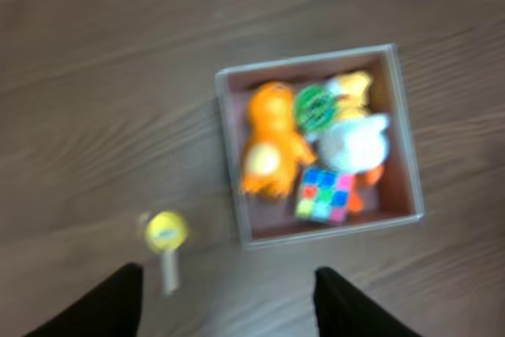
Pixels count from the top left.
1. Tell me the name of whichever is farther from the gripper's fingertips, the yellow disc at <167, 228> or the orange toy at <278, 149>.
yellow disc
2. In the picture, does the colour cube at <325, 185> sit to the left or to the right of the jaws of the gripper?
right
